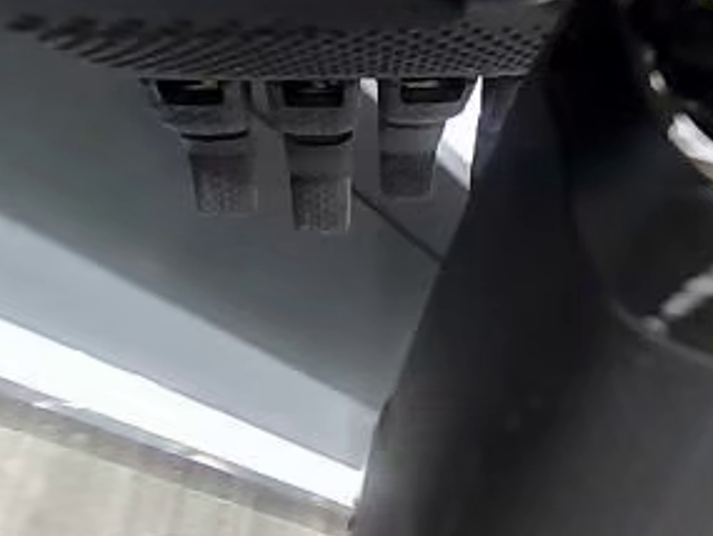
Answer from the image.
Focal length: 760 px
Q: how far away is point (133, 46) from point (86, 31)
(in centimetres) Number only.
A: 0.7
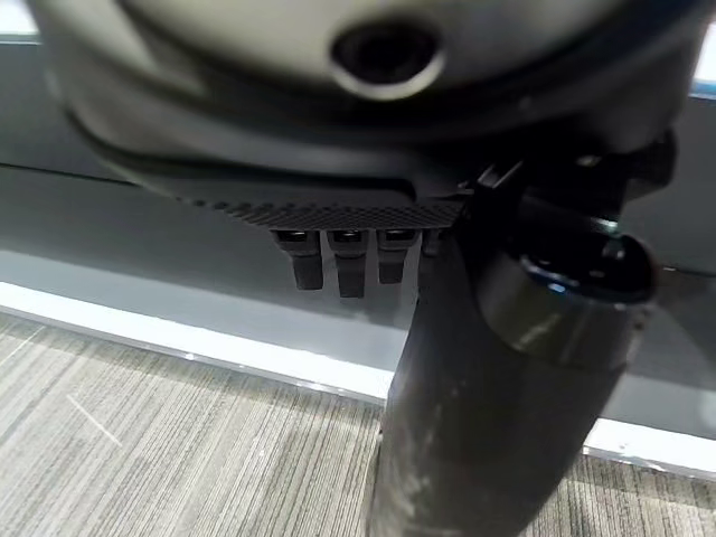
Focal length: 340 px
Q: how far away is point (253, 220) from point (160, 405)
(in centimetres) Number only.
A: 53.9
